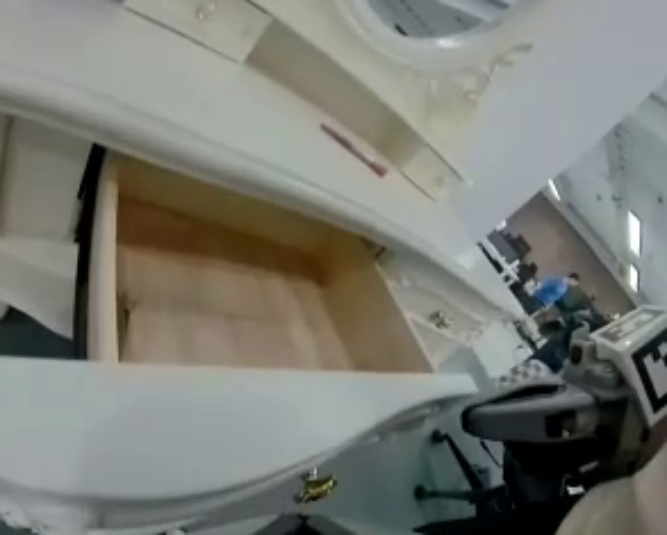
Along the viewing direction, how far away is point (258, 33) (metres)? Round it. Approximately 0.44 metres.
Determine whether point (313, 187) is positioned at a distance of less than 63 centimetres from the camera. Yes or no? Yes
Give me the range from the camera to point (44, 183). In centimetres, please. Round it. Around 22 centimetres.
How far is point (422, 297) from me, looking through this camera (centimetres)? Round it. 53 centimetres from the camera.
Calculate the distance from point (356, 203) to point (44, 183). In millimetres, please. About 266 millimetres.
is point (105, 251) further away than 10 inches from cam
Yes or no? No
